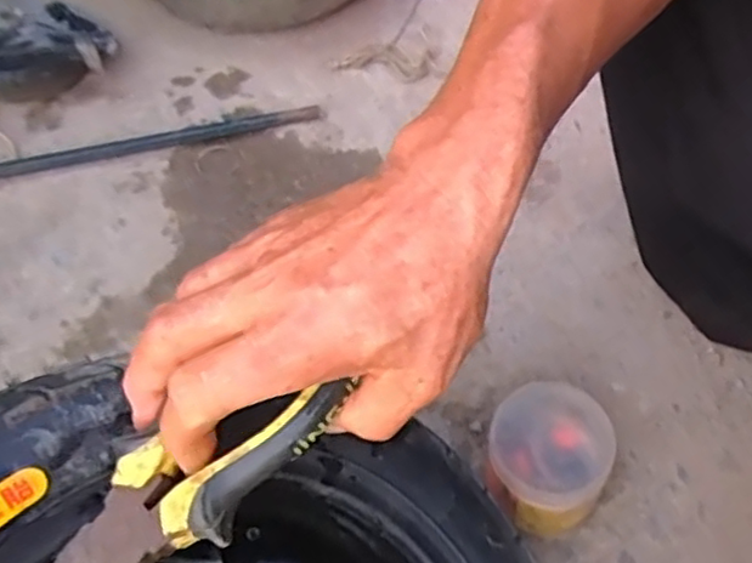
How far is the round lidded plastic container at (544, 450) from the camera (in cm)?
50.9
